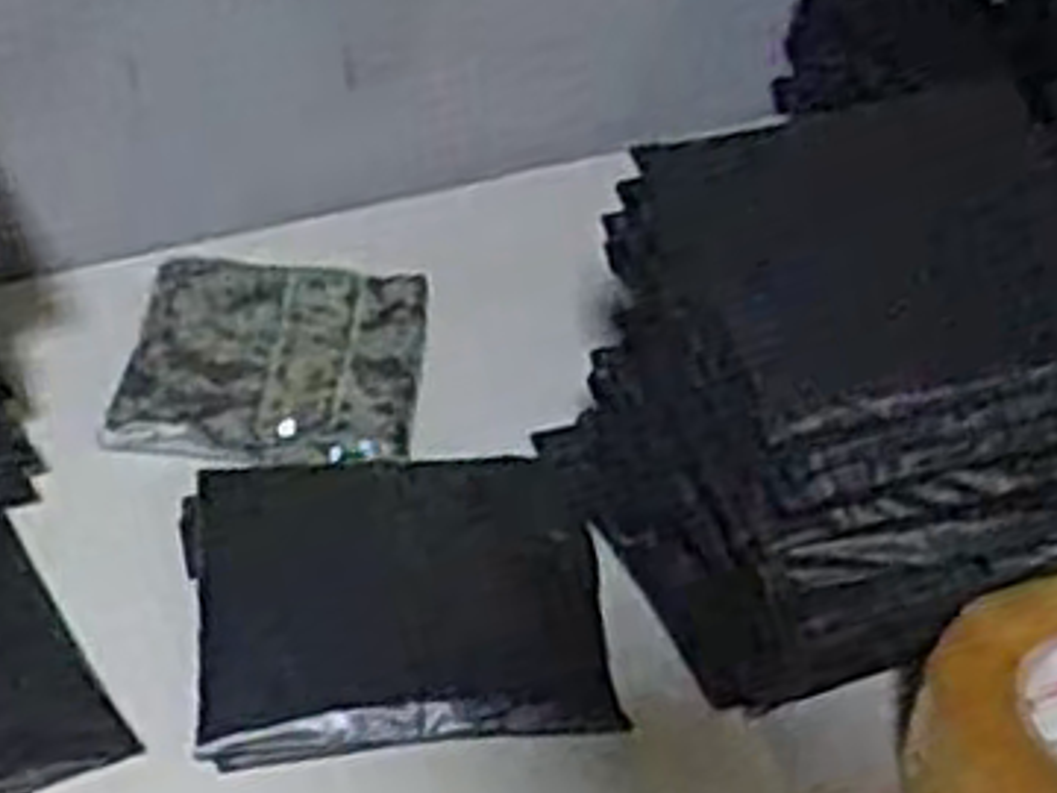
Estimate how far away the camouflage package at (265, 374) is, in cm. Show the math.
Edge pixels: (128, 355), (423, 376)
Real size ≈ 12.1 cm
Apparent size = √((423 − 128)² + (376 − 355)²) = 296 px
Focal length ≈ 1840 px
Distance from the camera = focal length × real size ÷ apparent size = 1840 × 12.1 ÷ 296 = 75.2 cm
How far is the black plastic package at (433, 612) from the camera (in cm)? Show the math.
Edge pixels: (196, 612), (604, 612)
Real size ≈ 14.4 cm
Apparent size = 604 − 196 = 408 px
Distance from the camera = focal length × real size ÷ apparent size = 1840 × 14.4 ÷ 408 = 64.9 cm
